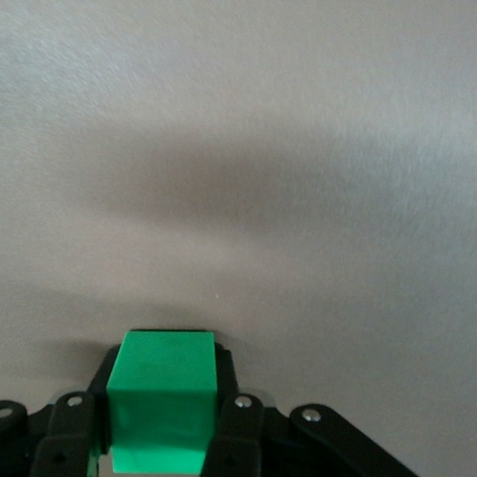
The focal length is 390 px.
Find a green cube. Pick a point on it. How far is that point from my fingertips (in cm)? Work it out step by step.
Where the fingertips would meet: pixel (168, 388), depth ≈ 16.4 cm
Green cube: pixel (163, 407), depth ≈ 12.1 cm
Forward = object depth − fingertip depth = 12.1 − 16.4 = -4.3 cm
Right of the fingertips ≈ 0.1 cm
Down from the fingertips ≈ -1.0 cm
Total distance = √(forward² + right² + down²) = √((-4.3)² + 0.1² + (-1.0)²) = 4.4 cm
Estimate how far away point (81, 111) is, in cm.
12.9
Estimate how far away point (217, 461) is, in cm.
8.5
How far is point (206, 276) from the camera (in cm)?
14.1
